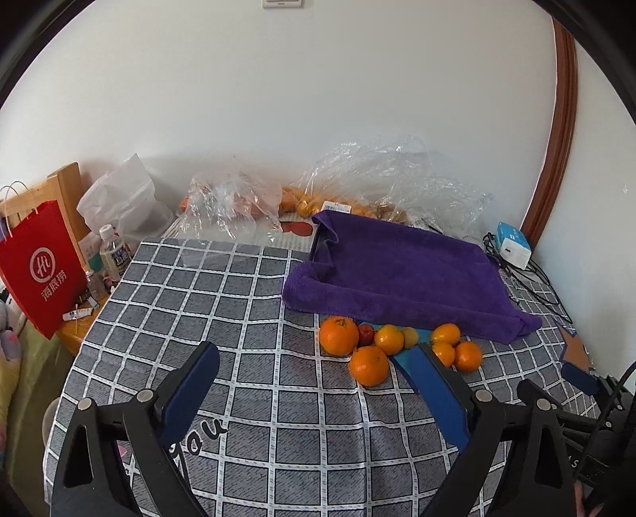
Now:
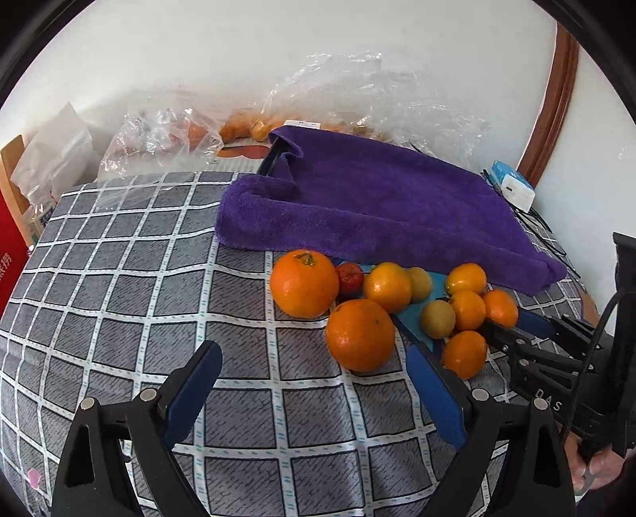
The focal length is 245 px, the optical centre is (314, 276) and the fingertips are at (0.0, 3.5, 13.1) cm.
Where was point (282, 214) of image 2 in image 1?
[326, 292]
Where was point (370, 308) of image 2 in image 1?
[376, 351]
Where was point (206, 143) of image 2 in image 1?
[262, 215]
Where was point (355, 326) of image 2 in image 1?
[365, 360]
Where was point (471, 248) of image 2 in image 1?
[449, 313]
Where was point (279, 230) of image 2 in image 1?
[323, 301]
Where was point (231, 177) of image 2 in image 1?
[286, 254]
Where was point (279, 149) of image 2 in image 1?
[321, 233]
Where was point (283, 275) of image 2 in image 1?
[327, 330]
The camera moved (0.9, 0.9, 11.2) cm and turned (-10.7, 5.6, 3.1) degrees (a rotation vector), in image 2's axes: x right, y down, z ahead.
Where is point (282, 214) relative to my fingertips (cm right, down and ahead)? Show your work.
Match in image 1: (326, 292)
Lens distortion: small
With the camera's turn undone = (326, 292) rotated by (10.7, -5.6, -3.1) degrees = (302, 246)
Disparity in y = 246 - 214 = 32 px
Pixels from centre = 246 - 276 = -30 px
Depth = (focal length * move down - pixels from centre * move ahead) / disparity = (245 * 0.9 - (-30) * 11.2) / 32 = (220.5 - (-336)) / 32 = 556.5 / 32 = 17.4 cm
Right of the camera ≈ -2.4 cm
Down from the camera ≈ -4.5 cm
From the fingertips = (right, down, depth) - fingertips = (-2.4, -4.5, 17.4) - (0.0, 3.5, 13.1) = (-2.4, -8.0, 4.3) cm
If I closed now, would that point be between the fingertips? no
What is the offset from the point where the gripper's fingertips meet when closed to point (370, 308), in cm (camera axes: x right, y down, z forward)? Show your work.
Match in image 1: (376, 351)
Lens distortion: too large to triangulate
Depth ≈ 12.8 cm
Right of the camera = (x - centre x) * depth / focal length = (370 - 314) * 12.8 / 245 = 2.9 cm
Down from the camera = (y - centre y) * depth / focal length = (308 - 276) * 12.8 / 245 = 1.7 cm
From the fingertips = (right, down, depth) - fingertips = (2.9, 1.7, 12.8) - (0.0, 3.5, 13.1) = (2.9, -1.8, -0.3) cm
If I closed now, would that point be between the fingertips? maybe
